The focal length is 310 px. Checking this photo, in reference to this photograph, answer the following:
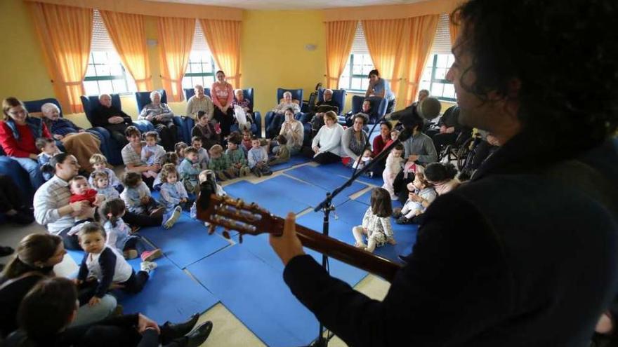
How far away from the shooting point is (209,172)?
3943 millimetres

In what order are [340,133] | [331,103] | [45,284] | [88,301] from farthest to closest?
[331,103]
[340,133]
[88,301]
[45,284]

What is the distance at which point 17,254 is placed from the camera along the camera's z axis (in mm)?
1876

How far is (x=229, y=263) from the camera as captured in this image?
9.53ft

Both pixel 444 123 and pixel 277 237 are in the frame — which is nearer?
pixel 277 237

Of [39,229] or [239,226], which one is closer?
[239,226]

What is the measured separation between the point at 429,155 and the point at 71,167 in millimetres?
4285

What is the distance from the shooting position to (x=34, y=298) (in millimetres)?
1391

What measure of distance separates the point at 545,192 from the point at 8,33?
7699mm

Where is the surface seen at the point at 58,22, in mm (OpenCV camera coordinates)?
(-4528, -2743, 5691)

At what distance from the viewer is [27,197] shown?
3.84 meters

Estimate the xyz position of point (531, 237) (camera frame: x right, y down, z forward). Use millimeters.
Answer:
(335, 96, 475)

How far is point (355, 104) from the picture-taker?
293 inches

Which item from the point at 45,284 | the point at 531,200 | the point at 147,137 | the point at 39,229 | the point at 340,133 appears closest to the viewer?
the point at 531,200

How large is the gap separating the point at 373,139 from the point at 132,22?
557 centimetres

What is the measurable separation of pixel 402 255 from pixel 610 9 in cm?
281

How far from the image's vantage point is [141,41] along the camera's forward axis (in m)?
6.78

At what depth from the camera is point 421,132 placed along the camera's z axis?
4.86 metres

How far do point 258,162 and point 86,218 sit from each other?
252 cm

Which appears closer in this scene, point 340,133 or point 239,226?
point 239,226

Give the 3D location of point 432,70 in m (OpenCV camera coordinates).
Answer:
(2.96, -2.48, 7.56)

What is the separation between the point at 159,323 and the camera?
2.26 m

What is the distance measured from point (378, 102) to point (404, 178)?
9.67 feet
